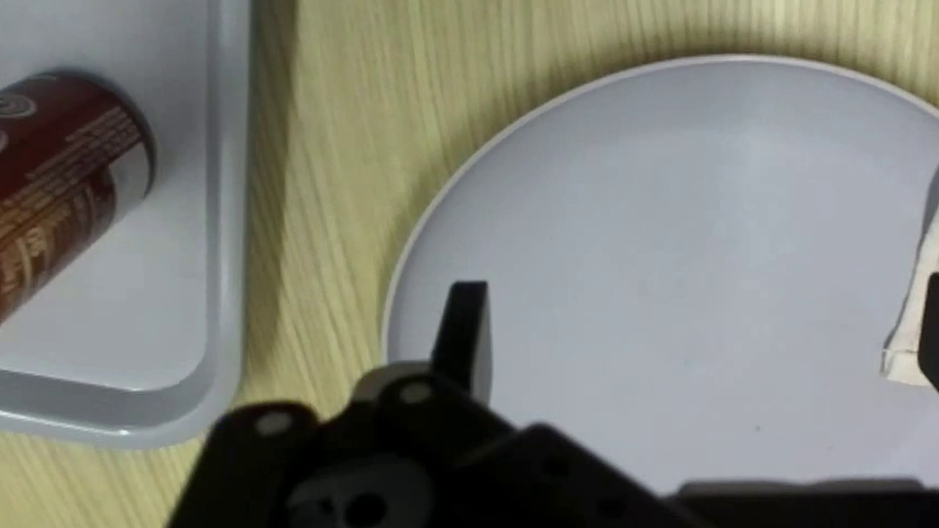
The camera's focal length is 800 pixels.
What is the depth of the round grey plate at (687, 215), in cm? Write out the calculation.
Real size: about 20.1 cm
Edges: (393, 275), (909, 273)
Size in pixels = sqrt((909 - 393)^2 + (275 - 273)^2) = 516 px
Depth = focal length * real size / size in pixels = 800 * 20.1 / 516 = 31.2 cm
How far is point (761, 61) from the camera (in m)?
0.266
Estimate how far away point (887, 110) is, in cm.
27.8
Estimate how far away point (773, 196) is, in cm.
30.2
